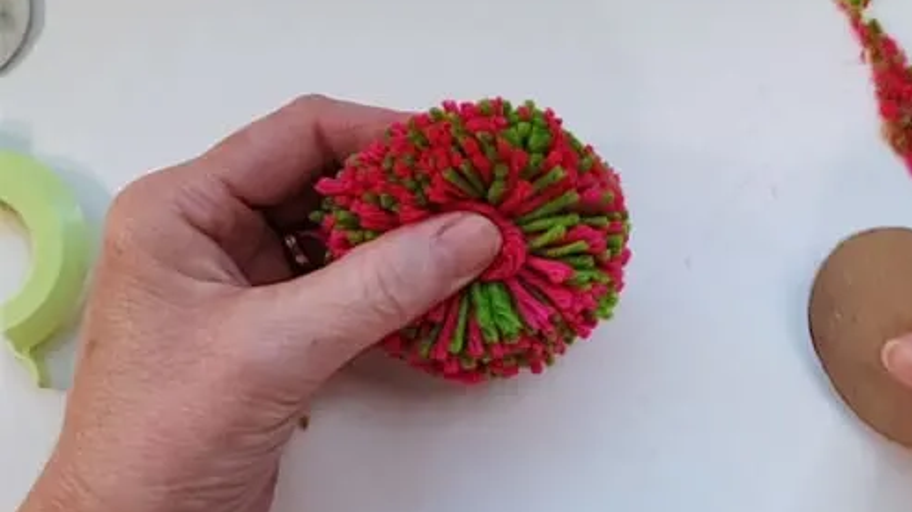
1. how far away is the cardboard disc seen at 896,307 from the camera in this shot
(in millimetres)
649 mm
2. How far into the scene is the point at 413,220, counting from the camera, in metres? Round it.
0.59 m
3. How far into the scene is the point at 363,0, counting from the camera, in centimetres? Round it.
70 cm
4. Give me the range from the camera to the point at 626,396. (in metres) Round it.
0.66 m
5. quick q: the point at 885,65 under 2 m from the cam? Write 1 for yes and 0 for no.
1
